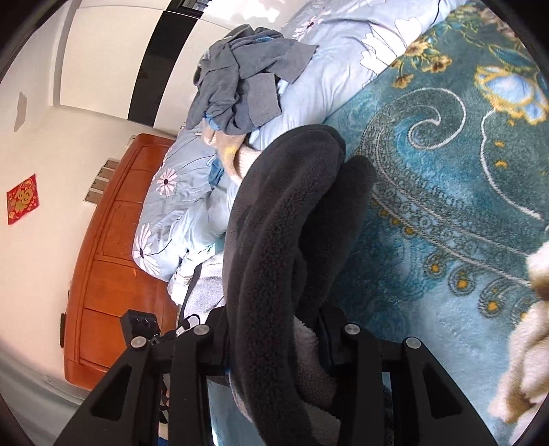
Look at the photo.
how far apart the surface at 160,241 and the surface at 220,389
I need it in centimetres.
Close to 57.2 centimetres.

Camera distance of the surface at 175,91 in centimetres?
Its depth is about 125.5 centimetres.

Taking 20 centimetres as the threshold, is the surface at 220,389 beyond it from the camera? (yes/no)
Yes.

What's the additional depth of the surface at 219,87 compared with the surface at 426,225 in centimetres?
17.0 centimetres.

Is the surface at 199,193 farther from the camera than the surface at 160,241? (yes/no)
Yes.

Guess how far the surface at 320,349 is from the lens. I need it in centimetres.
About 7.3 centimetres.

